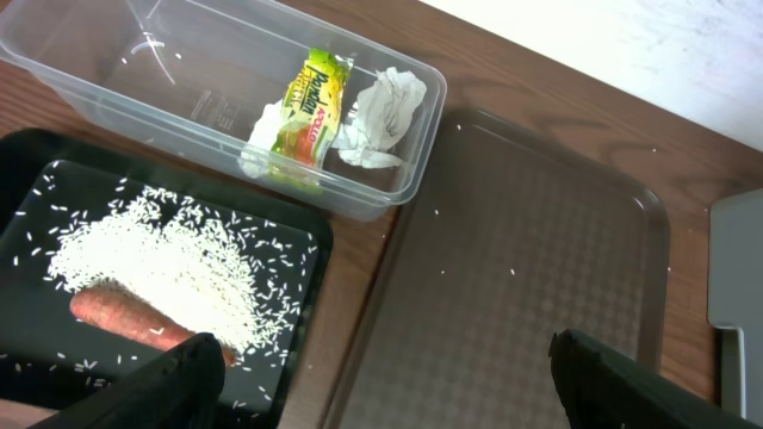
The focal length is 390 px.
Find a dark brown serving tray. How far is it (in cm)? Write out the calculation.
Pixel: (526, 257)
Edge pixels: (383, 262), (659, 362)
Apparent size = sqrt((659 - 383)^2 + (362 - 262)^2) = 294 px
True size ≈ 30.7 cm
Distance from the camera = focal length * true size / apparent size = 390 * 30.7 / 294 = 40.7 cm
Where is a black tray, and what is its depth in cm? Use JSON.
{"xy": [91, 168], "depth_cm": 34.4}
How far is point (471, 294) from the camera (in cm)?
38.2
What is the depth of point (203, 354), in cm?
8.8
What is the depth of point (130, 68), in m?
0.379
